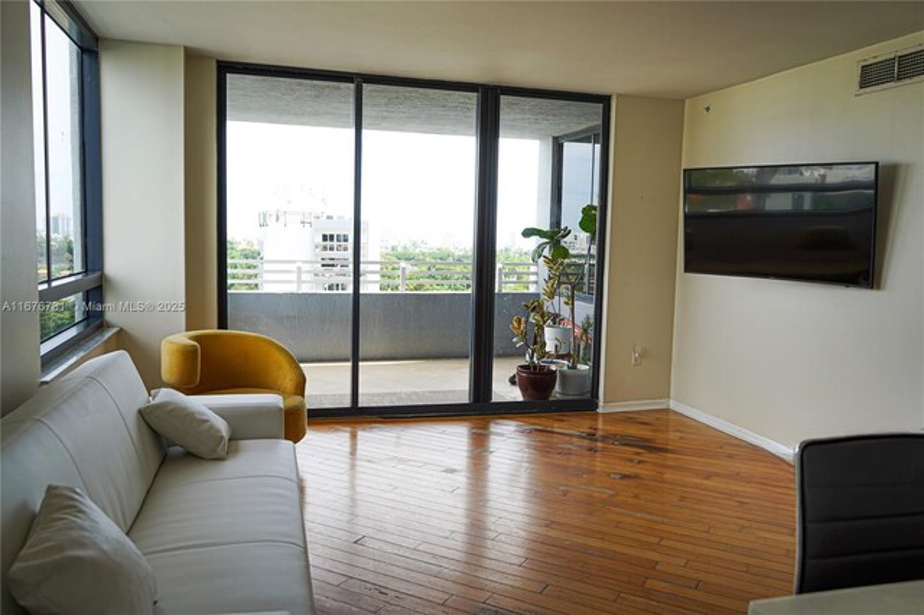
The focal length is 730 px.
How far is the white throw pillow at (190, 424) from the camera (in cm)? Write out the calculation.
Edges: (143, 405), (228, 450)
Physical size ≈ 38.6 cm
Size in the image = √((228 - 143)² + (450 - 405)²) = 96 px
Distance from the camera = focal length × physical size / size in the image = 730 × 38.6 / 96 = 293.5 cm
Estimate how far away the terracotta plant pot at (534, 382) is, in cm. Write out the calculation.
Edges: (515, 378), (557, 378)
Physical size ≈ 32.7 cm
Size in the image = 557 - 515 = 42 px
Distance from the camera = focal length × physical size / size in the image = 730 × 32.7 / 42 = 568.4 cm
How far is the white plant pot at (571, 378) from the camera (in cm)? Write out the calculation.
Edges: (556, 380), (591, 380)
Physical size ≈ 28.3 cm
Size in the image = 591 - 556 = 35 px
Distance from the camera = focal length × physical size / size in the image = 730 × 28.3 / 35 = 590.3 cm
